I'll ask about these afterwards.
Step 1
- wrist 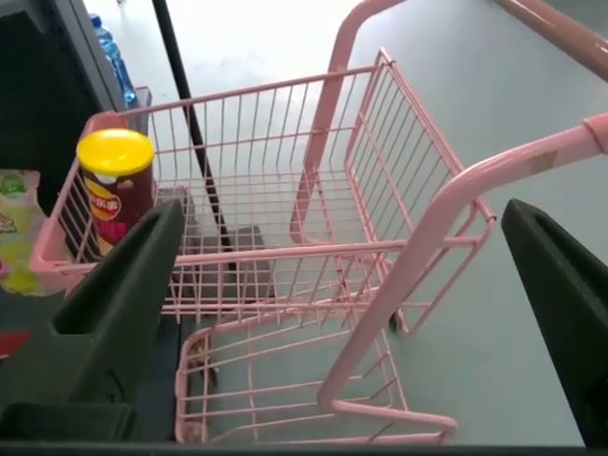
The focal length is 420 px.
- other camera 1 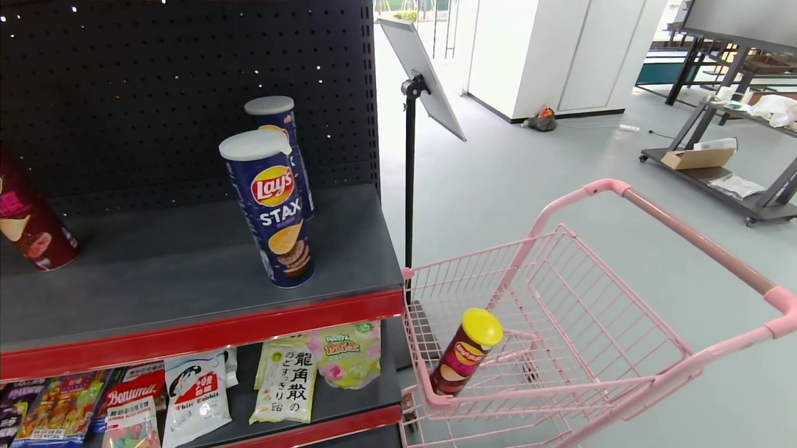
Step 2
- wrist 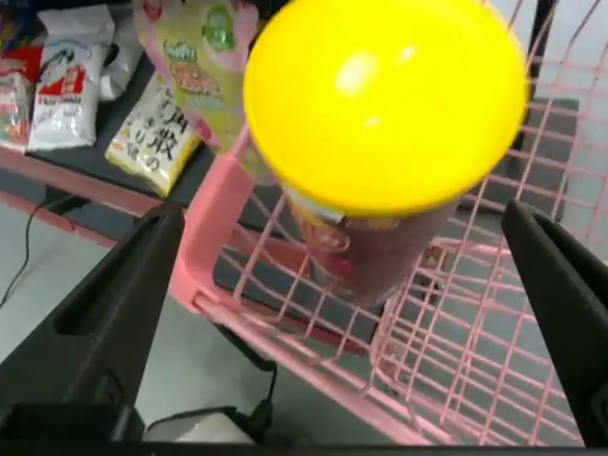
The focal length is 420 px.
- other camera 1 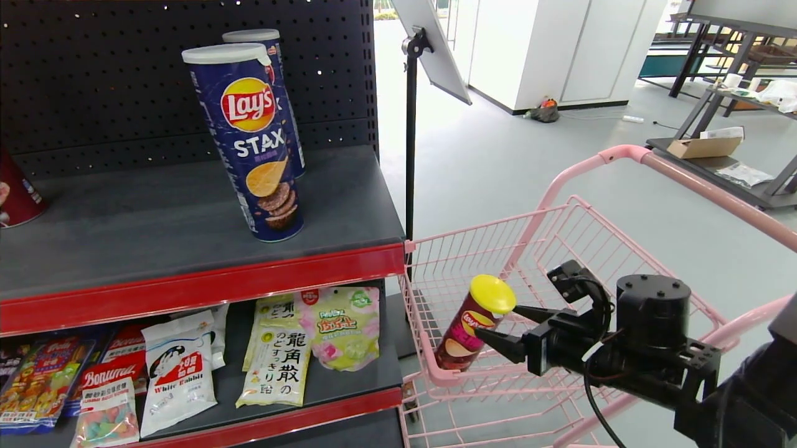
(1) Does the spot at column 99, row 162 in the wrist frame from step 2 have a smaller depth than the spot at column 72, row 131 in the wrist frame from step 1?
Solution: yes
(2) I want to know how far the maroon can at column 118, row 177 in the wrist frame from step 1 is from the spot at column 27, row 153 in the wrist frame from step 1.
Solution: ~470 mm
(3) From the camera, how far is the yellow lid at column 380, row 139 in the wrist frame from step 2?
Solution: ~91 mm
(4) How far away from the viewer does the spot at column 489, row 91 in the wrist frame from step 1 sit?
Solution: ~2046 mm
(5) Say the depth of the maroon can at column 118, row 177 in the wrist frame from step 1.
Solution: ~391 mm
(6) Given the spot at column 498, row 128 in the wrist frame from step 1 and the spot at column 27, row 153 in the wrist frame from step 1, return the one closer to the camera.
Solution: the spot at column 27, row 153 in the wrist frame from step 1
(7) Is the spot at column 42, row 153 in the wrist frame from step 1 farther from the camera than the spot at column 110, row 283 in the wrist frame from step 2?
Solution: yes
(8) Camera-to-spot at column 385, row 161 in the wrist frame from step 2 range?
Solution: ~91 mm
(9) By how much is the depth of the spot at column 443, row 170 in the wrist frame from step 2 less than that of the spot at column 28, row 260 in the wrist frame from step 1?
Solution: 523 mm
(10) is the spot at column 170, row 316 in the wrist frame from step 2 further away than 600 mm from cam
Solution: yes
